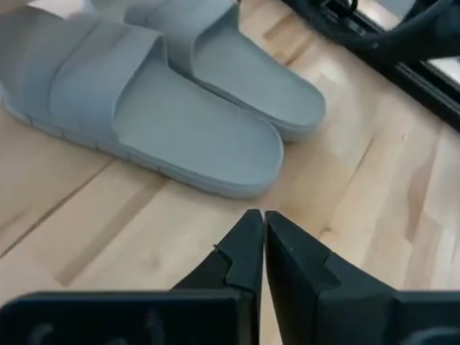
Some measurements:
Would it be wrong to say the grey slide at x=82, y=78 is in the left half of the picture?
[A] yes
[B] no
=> B
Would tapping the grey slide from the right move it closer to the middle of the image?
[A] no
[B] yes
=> A
